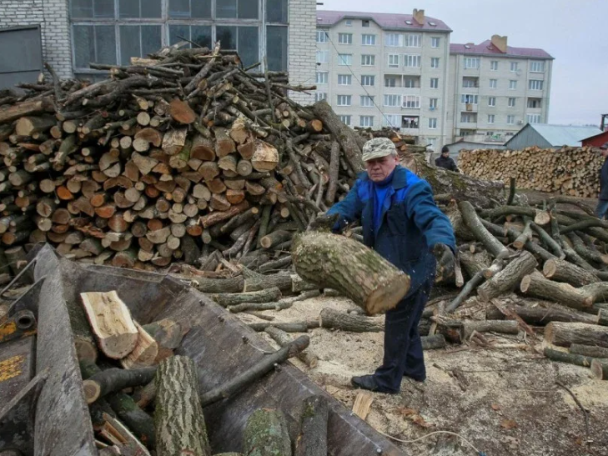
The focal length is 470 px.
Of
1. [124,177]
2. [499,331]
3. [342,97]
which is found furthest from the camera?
[342,97]

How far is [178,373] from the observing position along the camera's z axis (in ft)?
8.05

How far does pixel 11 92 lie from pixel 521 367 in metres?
7.59

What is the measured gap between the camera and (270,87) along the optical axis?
25.7 ft

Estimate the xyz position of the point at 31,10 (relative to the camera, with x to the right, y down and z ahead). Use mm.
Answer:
(-5687, -4541, 9877)

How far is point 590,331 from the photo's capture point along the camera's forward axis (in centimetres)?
429

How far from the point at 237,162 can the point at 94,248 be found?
7.73 feet

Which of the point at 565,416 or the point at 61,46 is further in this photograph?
the point at 61,46

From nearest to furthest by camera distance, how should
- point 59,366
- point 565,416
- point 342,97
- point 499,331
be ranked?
point 59,366 < point 565,416 < point 499,331 < point 342,97

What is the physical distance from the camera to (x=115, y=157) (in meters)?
6.33

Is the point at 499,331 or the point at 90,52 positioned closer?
the point at 499,331

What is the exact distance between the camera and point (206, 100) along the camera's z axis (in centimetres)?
669

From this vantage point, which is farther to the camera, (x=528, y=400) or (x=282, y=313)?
(x=282, y=313)

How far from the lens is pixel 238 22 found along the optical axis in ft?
33.0

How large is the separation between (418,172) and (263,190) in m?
2.51

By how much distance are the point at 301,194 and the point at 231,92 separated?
1.85 m

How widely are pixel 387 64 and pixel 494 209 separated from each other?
46833 mm

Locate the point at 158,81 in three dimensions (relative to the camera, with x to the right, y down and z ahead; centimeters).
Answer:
(-201, -204, 654)

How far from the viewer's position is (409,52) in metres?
50.4

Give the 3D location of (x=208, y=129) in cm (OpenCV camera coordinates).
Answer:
(-130, -134, 638)

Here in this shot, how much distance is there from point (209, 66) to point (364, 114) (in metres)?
44.5

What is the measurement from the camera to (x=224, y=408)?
2.54 metres

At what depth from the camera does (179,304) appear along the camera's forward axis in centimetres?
354
